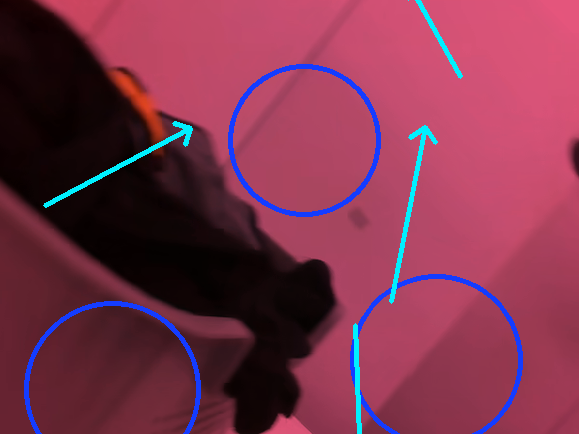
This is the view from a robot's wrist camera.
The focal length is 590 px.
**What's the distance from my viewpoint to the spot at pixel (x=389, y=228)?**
It's about 80.4 cm away.

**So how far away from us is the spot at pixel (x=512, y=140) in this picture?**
Roughly 79.3 cm.

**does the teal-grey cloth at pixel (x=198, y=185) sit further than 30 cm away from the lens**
Yes

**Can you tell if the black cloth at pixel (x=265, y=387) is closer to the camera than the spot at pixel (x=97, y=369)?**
No

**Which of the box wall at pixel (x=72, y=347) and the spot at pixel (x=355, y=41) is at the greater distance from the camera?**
The spot at pixel (x=355, y=41) is the more distant one.

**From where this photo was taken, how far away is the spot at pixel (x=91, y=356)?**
Around 17.0 cm.

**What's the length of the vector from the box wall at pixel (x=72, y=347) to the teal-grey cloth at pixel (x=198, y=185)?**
It's about 26.8 cm.

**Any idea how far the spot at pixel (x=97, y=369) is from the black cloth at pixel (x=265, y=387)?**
Estimated: 9.0 cm.

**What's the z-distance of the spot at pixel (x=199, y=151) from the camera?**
Looks like 45.4 cm.

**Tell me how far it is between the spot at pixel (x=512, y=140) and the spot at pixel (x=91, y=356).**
That's roughly 73.0 cm.

